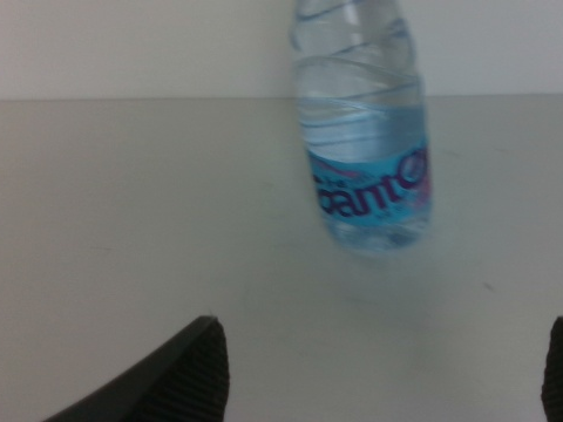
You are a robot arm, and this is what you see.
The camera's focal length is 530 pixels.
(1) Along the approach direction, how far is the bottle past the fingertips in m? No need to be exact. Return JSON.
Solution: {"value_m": 0.16}
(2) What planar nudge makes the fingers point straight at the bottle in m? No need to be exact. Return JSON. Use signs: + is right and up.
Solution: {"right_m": -0.01, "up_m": 0.04}
